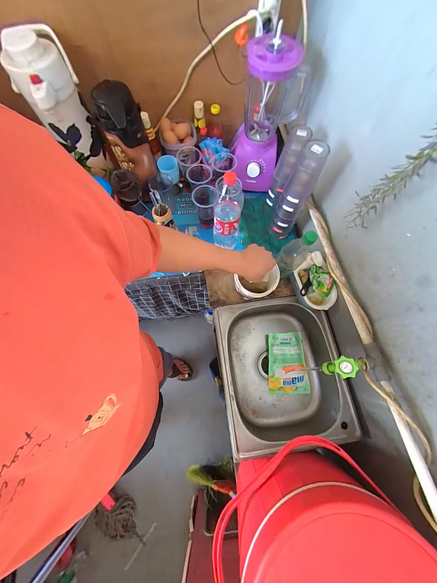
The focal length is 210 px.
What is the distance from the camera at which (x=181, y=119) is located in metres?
0.785

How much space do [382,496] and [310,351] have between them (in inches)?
17.84

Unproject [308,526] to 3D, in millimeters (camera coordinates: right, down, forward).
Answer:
(165, 430, 376)

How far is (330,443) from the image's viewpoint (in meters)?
0.532

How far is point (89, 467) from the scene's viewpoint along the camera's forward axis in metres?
0.258

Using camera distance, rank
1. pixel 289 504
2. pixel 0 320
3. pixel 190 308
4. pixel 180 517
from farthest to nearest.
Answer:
1. pixel 180 517
2. pixel 190 308
3. pixel 289 504
4. pixel 0 320

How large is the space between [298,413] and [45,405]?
829mm

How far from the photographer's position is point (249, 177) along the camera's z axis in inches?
31.33

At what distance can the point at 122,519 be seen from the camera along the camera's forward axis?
3.585ft

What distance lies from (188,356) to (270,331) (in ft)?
2.376

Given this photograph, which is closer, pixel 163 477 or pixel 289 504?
pixel 289 504

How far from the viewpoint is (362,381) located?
0.660 m

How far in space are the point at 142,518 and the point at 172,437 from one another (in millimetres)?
409

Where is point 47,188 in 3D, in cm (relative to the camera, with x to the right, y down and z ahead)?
(-11.5, -6.9, 13.8)

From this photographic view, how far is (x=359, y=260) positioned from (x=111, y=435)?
2.194 ft

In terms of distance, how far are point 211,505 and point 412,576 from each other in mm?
813

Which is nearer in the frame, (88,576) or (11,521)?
(11,521)

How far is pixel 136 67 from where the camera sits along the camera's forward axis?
25.26 inches

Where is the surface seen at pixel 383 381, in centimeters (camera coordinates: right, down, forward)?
(38.7, 21.0, 48.2)

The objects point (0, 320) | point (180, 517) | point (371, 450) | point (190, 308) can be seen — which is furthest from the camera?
point (180, 517)

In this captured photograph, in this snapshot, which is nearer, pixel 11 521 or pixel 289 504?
pixel 11 521

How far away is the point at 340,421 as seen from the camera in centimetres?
64.9

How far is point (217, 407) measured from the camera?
1275mm
